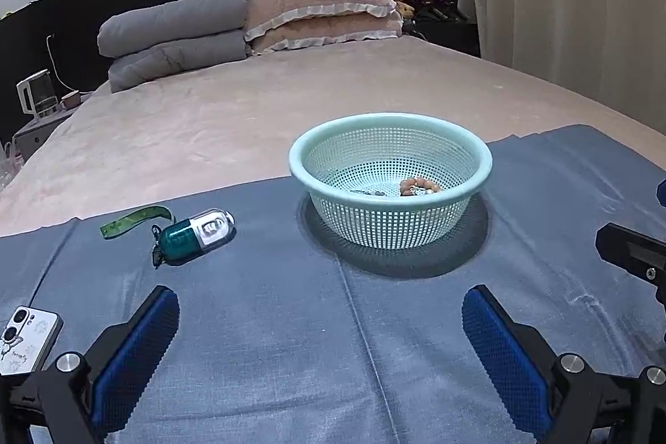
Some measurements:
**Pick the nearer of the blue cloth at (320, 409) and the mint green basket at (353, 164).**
The blue cloth.

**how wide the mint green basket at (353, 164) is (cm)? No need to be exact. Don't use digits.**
Sixteen centimetres.

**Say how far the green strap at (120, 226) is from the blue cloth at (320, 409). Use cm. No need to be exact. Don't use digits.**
Thirty-three centimetres.

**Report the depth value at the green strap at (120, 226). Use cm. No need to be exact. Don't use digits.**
Thirty-nine centimetres.

